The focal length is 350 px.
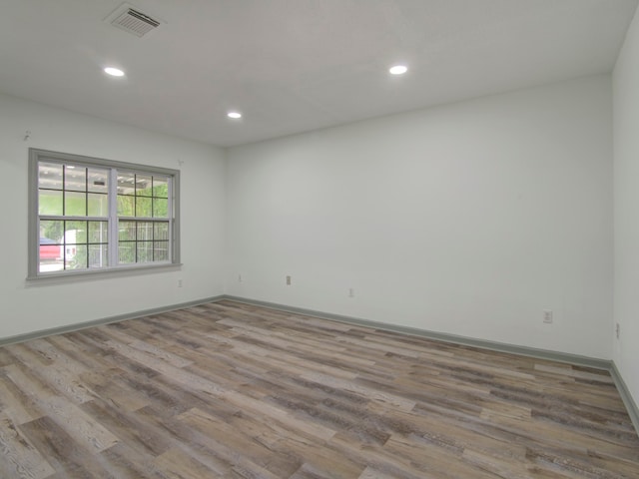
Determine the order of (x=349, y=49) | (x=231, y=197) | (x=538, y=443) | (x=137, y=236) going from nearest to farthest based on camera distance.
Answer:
(x=538, y=443)
(x=349, y=49)
(x=137, y=236)
(x=231, y=197)

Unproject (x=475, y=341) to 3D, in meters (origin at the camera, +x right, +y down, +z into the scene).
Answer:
(1.70, 1.11, 3.76)

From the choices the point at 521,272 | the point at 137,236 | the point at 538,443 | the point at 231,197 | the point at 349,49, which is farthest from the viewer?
the point at 231,197

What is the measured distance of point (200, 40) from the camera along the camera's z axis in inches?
103

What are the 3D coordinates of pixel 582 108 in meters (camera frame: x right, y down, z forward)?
(2.43, -1.21, 3.20)

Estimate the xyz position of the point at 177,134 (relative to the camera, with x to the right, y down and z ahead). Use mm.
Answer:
(-2158, -1598, 5254)

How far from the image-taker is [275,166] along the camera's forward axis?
551cm

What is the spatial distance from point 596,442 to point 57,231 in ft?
18.2

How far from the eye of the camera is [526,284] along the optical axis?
11.4 ft

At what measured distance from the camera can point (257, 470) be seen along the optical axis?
1836 mm

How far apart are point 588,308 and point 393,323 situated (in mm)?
1971

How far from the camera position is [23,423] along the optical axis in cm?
226

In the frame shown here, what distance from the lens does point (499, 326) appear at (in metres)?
3.63

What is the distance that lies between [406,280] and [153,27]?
349 centimetres

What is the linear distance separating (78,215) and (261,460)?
13.4 ft

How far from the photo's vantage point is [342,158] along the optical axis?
15.5ft

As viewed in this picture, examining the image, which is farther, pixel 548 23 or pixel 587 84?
pixel 587 84

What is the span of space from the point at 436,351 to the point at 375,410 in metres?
1.43

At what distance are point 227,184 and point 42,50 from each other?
3.50m

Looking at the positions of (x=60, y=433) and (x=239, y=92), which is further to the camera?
(x=239, y=92)

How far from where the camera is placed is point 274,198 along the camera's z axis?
5.53 meters

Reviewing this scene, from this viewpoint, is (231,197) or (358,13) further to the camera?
(231,197)

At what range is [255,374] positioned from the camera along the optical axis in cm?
305
